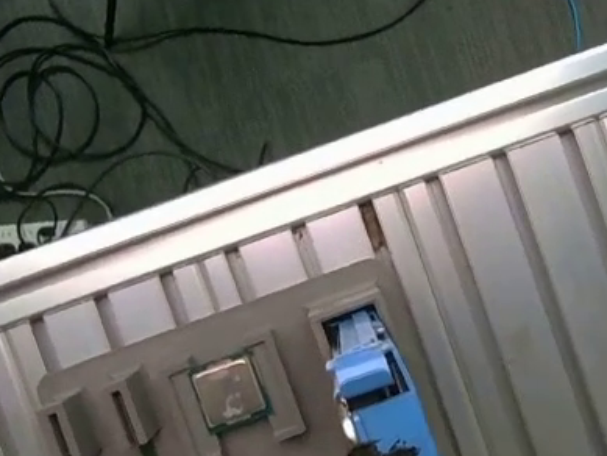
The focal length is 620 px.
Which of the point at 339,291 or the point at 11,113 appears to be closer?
the point at 339,291

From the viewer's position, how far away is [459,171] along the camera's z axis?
0.34 m

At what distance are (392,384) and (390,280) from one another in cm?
16.0

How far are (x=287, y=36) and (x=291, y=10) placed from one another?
0.05 meters

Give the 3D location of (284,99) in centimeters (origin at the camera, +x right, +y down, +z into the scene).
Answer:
(-3.4, -24.2, 116.8)

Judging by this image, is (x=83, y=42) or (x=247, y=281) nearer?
(x=247, y=281)

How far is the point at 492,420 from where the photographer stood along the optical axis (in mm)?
342

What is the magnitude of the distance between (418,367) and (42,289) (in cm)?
21.7

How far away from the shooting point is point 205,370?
33.0cm

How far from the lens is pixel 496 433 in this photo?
342 mm

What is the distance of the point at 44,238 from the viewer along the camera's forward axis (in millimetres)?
1180

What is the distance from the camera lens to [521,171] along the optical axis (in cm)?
34.2

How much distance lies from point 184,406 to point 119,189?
3.001 feet

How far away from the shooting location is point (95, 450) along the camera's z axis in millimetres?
336

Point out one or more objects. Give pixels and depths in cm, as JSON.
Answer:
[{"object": "grey fixture plate", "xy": [280, 314], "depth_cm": 34.1}, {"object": "disk", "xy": [364, 378], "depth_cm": 18.3}, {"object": "floor", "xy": [247, 102], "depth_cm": 117.2}, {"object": "square processor chip", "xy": [228, 394], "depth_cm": 32.9}]

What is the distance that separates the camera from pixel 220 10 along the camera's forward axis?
1177 mm

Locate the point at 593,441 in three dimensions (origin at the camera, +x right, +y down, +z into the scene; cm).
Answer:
(16.4, 12.0, 33.8)
